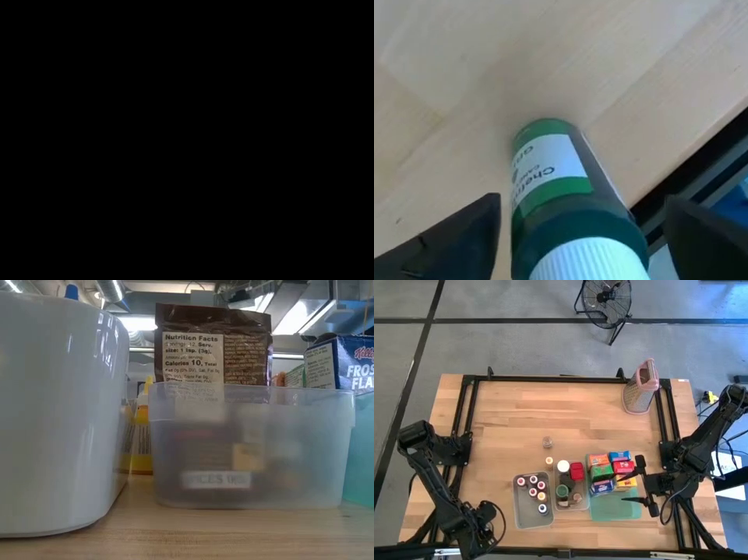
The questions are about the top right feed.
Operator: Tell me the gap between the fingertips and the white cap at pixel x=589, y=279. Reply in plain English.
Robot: The white cap at pixel x=589, y=279 is located 4.6 cm from the end effector's fingertips.
